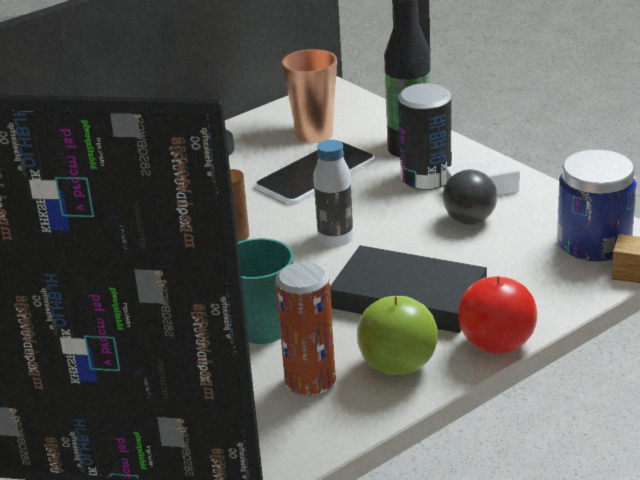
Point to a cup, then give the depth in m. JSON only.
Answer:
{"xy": [311, 93], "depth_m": 1.809}

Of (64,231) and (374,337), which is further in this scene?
(374,337)

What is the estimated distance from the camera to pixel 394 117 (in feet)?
5.843

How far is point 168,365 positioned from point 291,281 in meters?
0.287

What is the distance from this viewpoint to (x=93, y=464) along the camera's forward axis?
1.130 m

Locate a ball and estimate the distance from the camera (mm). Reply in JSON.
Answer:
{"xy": [470, 196], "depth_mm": 1611}

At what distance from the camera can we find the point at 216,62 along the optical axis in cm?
188.4

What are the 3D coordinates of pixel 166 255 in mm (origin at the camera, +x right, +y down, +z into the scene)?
(-113, 11, 1005)

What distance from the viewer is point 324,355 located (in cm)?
136.2

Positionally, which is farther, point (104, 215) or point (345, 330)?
point (345, 330)

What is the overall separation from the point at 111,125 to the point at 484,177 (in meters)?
0.754

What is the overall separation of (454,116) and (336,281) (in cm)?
204.5

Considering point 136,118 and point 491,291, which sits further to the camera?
point 491,291

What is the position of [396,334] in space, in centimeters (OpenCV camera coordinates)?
(7.7, 9.5, 136.1)

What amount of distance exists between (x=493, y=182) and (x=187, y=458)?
662mm

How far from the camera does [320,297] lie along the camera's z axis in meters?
1.325

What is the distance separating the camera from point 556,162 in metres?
3.265

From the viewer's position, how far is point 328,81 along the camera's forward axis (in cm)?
181.0

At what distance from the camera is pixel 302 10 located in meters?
1.946
